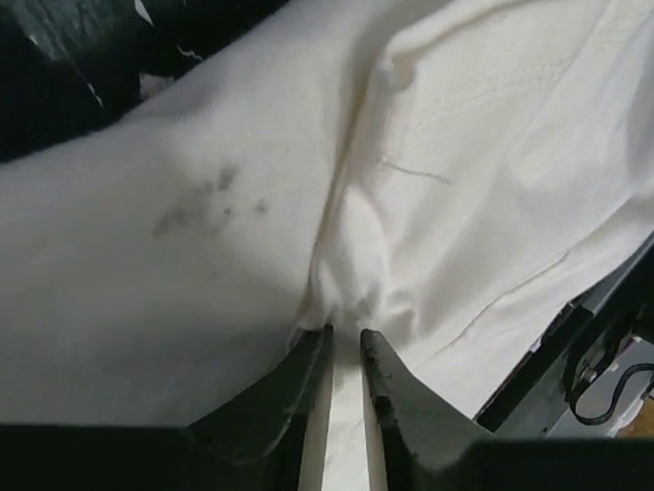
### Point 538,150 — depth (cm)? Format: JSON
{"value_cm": 16.1}

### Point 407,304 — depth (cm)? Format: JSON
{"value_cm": 15.1}

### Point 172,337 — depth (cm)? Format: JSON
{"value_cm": 10.6}

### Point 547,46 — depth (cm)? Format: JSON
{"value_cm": 12.8}

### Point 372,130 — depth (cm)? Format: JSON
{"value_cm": 10.8}

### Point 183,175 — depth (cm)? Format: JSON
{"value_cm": 9.1}

